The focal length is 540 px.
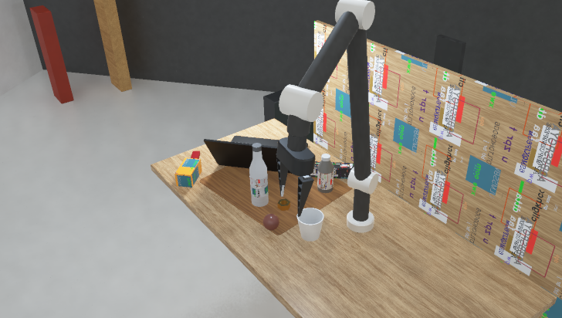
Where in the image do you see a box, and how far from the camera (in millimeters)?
(188,172), 1950 millimeters

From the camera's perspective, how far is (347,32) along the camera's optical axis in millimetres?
1243

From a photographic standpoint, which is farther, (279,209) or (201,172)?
(201,172)

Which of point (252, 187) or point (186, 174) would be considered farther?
point (186, 174)

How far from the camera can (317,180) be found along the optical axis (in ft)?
6.272

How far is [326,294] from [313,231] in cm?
22.3

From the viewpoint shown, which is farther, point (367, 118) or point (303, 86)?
point (367, 118)

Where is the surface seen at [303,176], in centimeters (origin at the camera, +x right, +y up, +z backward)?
(5.1, -3.9, -121.1)

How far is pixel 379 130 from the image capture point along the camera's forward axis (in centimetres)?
220.8

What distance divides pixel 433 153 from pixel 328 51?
3.096ft

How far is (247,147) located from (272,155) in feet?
0.319

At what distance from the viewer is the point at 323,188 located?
1.904 m

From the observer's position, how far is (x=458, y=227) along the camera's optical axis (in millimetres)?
2031

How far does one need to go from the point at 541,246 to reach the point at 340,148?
0.978m

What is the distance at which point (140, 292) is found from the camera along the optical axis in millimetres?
2798

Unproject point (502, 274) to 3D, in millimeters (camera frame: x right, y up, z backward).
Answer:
(641, -334, -1562)

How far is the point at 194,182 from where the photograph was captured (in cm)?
197.9

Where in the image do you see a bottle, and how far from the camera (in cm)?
[325,174], 187.0 cm

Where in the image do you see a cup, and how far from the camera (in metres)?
[310,218], 1.732 metres

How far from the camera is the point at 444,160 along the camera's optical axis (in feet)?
6.476
